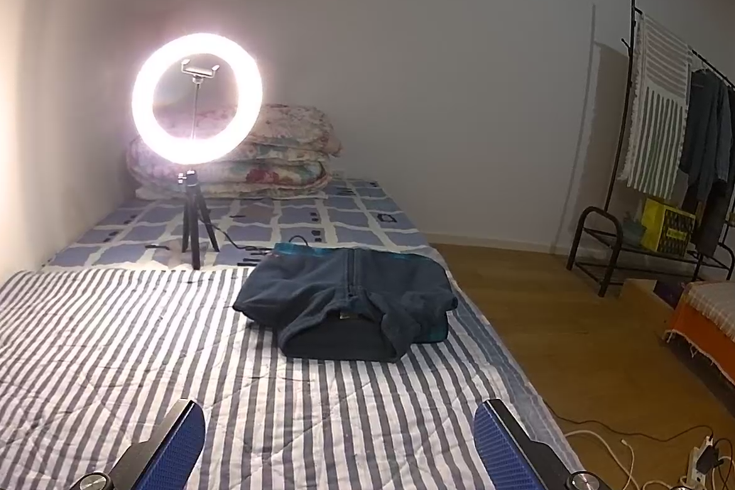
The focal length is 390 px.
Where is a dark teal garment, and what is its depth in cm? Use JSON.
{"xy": [347, 301], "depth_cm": 51.5}
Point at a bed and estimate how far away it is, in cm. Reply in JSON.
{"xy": [32, 357], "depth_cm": 42.0}
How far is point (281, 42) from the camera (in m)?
1.56
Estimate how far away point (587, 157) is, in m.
2.00
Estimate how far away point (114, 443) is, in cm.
32.7
